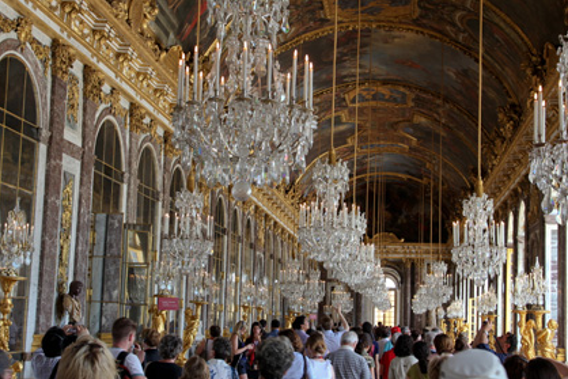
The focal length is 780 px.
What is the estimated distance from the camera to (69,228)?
13.4m

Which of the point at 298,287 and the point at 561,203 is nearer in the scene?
the point at 561,203

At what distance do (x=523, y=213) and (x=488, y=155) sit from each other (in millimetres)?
5608

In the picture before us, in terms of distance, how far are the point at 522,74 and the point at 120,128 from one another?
11.8 metres

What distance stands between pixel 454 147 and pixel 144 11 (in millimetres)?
22793

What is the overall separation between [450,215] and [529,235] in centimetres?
2561

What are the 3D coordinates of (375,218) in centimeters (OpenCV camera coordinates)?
(598, 186, 5095)

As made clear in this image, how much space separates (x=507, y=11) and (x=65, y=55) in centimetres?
1171

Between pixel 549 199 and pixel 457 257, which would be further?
pixel 457 257

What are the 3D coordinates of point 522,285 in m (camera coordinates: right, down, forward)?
(5.34, 2.16, 17.61)

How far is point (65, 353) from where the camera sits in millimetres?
3647

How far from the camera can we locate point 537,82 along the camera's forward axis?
757 inches

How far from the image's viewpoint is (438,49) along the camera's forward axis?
25536 mm

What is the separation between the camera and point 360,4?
845 inches

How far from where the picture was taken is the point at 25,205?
11.9 metres

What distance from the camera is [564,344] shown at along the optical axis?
17.0 meters

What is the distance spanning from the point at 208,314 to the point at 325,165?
34.5ft

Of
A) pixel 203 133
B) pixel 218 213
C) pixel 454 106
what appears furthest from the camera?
pixel 454 106

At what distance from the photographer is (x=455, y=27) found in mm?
23021

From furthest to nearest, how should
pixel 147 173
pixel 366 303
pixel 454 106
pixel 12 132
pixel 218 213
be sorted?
pixel 366 303 → pixel 454 106 → pixel 218 213 → pixel 147 173 → pixel 12 132

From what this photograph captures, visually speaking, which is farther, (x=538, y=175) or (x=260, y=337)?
(x=260, y=337)

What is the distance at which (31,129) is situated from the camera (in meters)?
12.3

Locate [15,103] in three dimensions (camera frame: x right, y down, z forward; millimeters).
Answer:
(-4106, -1310, 11751)
